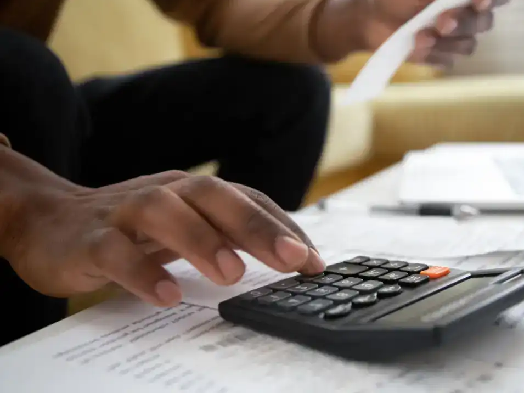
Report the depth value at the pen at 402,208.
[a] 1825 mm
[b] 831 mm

b

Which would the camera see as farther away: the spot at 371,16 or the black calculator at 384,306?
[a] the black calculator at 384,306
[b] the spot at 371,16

b

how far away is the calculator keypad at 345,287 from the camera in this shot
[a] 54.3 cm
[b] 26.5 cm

a

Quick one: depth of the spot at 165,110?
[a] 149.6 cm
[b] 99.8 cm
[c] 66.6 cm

b

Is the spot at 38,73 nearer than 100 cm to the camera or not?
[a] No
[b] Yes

b

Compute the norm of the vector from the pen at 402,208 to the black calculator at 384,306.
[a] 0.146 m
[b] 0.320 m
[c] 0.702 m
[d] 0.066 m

b

